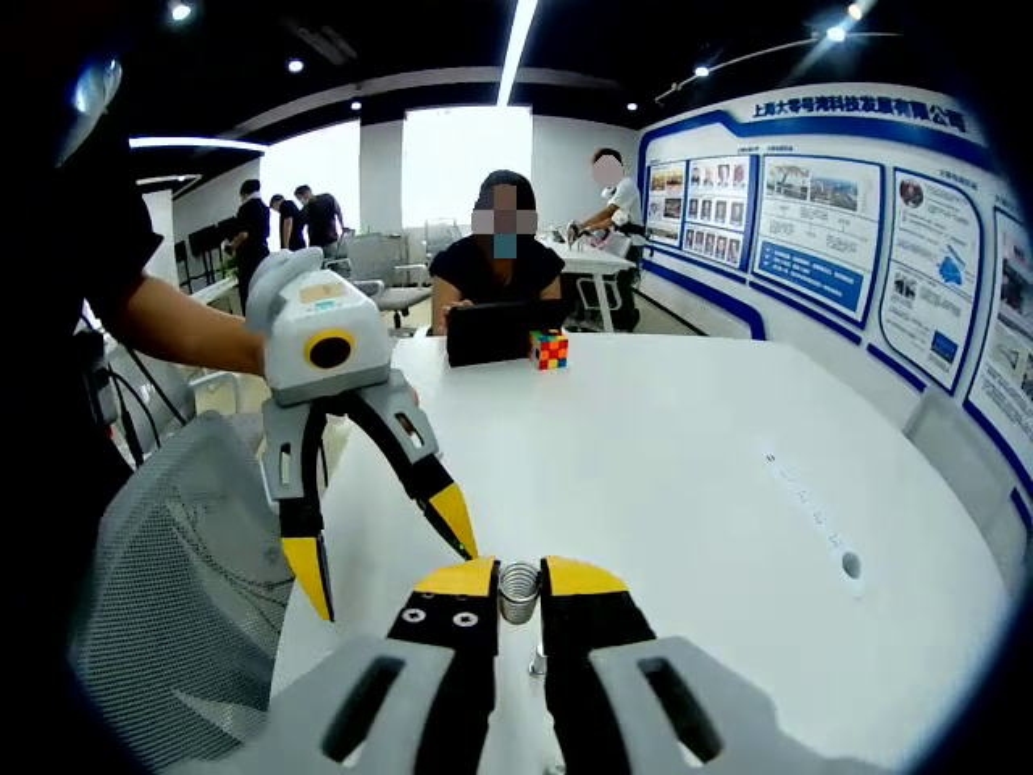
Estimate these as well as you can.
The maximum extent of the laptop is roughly 218mm.
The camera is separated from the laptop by 593mm.
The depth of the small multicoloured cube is 596mm.
